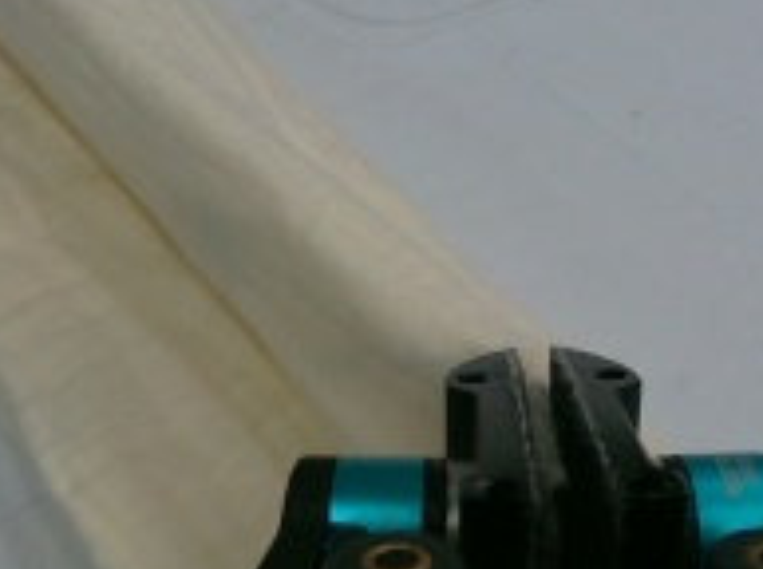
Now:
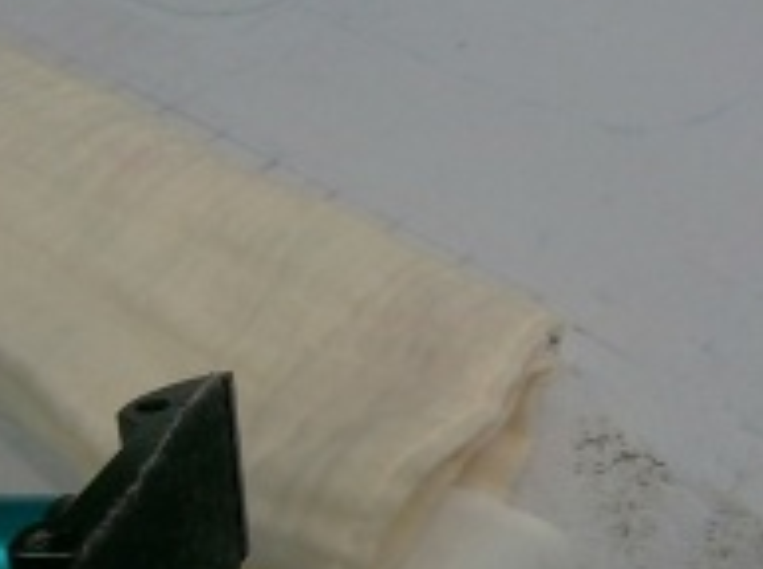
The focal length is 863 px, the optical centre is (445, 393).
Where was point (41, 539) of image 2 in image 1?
on the gripper
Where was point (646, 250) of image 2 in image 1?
out of view
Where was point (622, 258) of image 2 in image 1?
out of view
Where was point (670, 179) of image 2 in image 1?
out of view
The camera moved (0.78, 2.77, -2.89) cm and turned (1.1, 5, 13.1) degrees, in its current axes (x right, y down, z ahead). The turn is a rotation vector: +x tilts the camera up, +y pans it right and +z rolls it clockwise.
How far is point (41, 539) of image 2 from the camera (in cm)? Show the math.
In image 1: it moves with the camera, so can't triangulate
Estimated depth: about 6.8 cm
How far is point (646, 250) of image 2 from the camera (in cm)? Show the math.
In image 1: out of view, so can't triangulate
Estimated depth: about 19.5 cm
